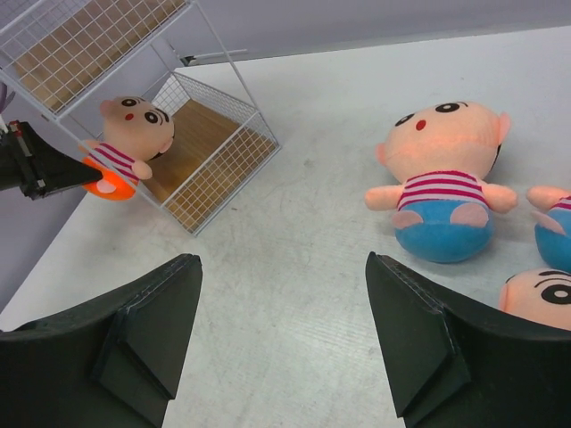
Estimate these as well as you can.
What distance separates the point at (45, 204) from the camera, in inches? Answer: About 27.0in from the camera.
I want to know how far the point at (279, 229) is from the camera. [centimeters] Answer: Its depth is about 47.1cm.
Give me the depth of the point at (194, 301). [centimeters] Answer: It's about 14.1cm away.
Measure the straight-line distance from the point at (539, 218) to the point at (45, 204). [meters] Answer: 0.789m
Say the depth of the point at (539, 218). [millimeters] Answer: I'd say 284mm.
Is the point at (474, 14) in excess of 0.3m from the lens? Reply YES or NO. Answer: YES.
